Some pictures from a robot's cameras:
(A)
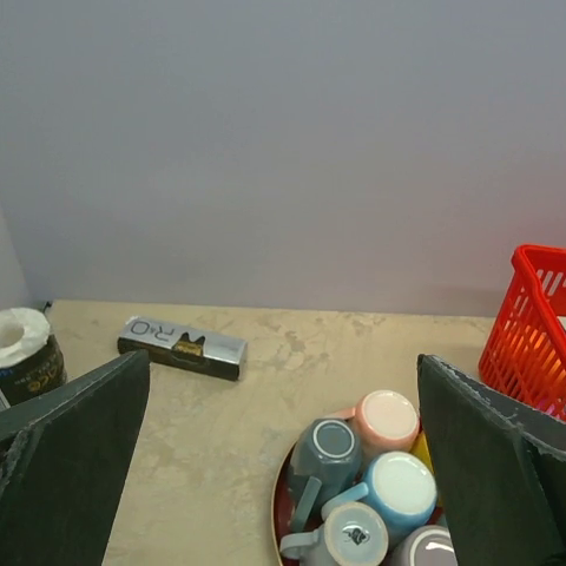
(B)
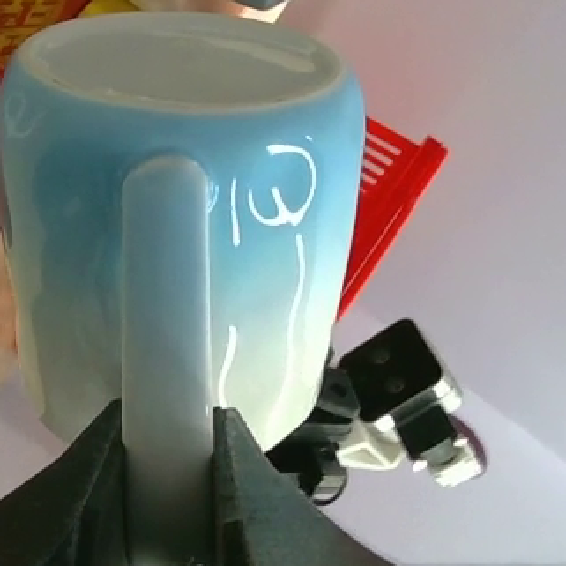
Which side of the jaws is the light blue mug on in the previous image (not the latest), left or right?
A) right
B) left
A
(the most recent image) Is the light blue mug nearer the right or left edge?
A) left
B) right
A
